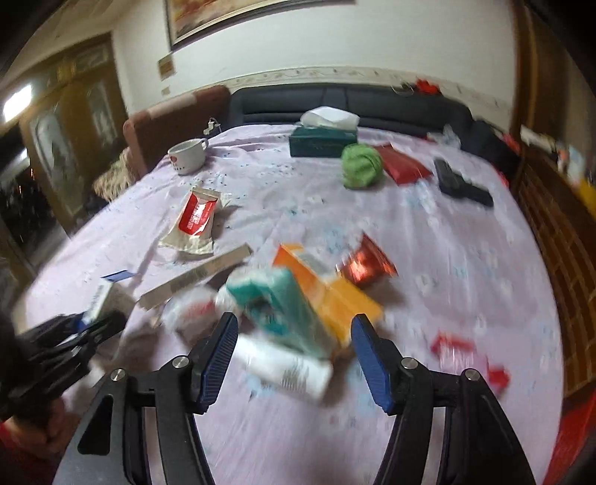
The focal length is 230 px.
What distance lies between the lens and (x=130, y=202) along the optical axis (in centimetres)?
40.9

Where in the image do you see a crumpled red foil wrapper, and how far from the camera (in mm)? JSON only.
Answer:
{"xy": [367, 267], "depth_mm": 185}

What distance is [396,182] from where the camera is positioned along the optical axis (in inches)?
13.96

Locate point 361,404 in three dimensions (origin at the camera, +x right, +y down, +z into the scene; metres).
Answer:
(0.051, 0.112, 0.143)

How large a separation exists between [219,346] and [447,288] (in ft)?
0.745

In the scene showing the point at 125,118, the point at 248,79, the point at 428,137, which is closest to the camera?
the point at 428,137

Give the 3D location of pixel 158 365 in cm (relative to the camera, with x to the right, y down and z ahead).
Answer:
(-12.8, 10.2, 17.1)

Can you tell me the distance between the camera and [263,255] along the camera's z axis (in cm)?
26.2

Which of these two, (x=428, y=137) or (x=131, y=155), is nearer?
(x=428, y=137)

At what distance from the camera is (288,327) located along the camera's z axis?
14.1 centimetres

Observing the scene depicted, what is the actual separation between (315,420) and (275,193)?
31.7cm

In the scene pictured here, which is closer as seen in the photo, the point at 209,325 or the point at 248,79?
the point at 209,325

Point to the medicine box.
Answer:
(98, 300)

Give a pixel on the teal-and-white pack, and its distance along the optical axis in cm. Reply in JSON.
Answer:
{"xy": [276, 310], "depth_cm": 13.5}

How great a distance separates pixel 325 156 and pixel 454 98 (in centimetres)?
139.9

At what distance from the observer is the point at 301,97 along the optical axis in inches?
50.38

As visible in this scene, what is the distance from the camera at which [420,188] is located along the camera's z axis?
33.7 centimetres

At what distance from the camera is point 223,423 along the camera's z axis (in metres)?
0.138

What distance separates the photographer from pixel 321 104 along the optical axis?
1.243 m

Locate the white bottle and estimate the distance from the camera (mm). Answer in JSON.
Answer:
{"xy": [291, 369], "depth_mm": 142}

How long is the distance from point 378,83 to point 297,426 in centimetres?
176.8

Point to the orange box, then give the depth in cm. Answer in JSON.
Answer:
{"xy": [328, 295], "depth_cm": 17.0}
